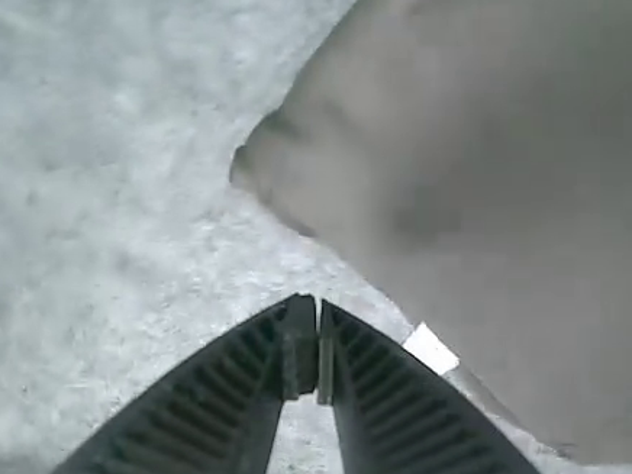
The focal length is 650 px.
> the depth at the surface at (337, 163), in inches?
approximately 6.8 inches
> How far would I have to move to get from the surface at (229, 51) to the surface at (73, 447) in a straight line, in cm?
approximately 17.4 centimetres
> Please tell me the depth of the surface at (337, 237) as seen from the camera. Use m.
approximately 0.187 metres
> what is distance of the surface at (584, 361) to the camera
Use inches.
approximately 8.0 inches
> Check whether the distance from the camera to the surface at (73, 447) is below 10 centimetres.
no
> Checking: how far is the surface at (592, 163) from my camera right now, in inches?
approximately 6.3 inches
